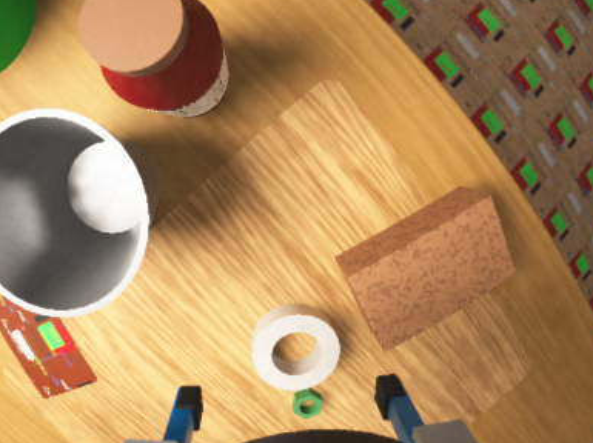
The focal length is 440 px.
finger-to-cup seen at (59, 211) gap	16.8 cm
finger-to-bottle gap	14.8 cm
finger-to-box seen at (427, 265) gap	11.2 cm
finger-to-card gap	19.8 cm
